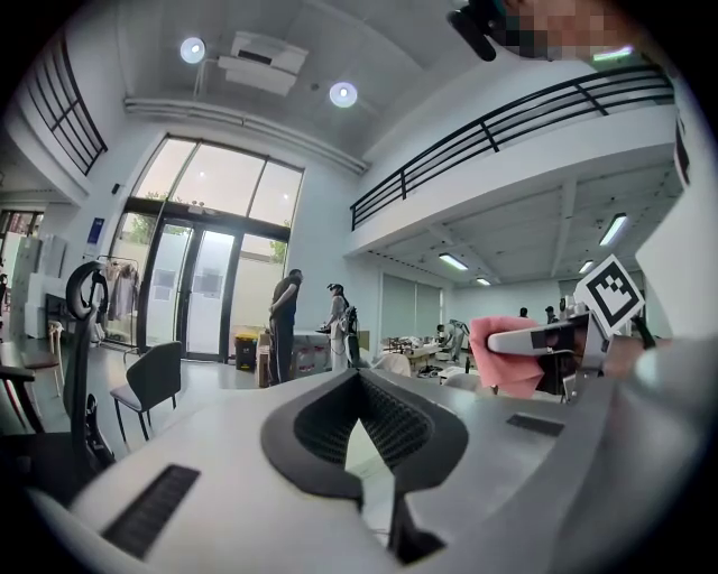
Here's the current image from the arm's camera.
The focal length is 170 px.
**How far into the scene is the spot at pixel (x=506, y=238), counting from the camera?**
2.66 m from the camera.

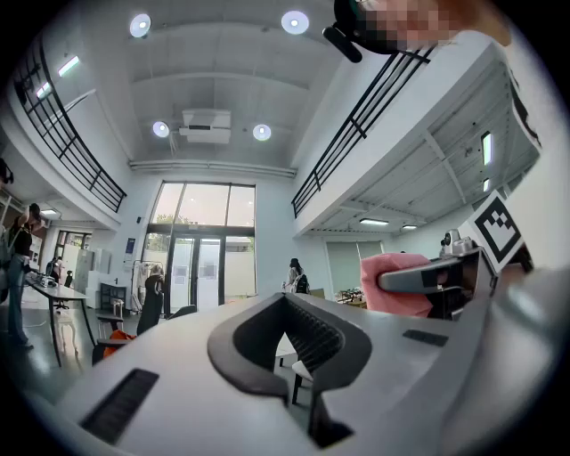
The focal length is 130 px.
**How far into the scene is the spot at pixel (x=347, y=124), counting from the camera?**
2.12 m from the camera.

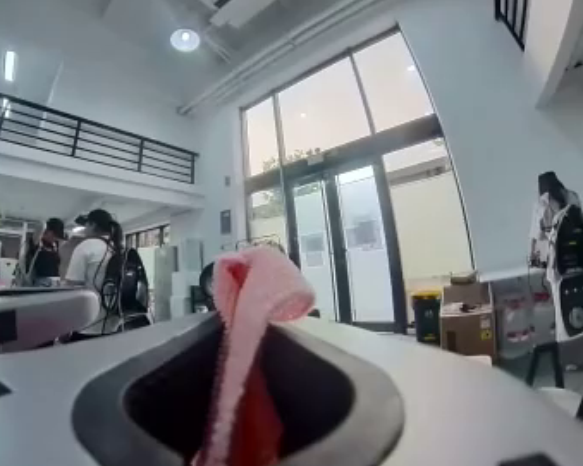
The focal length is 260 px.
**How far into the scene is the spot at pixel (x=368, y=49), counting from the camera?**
3.69 m from the camera.

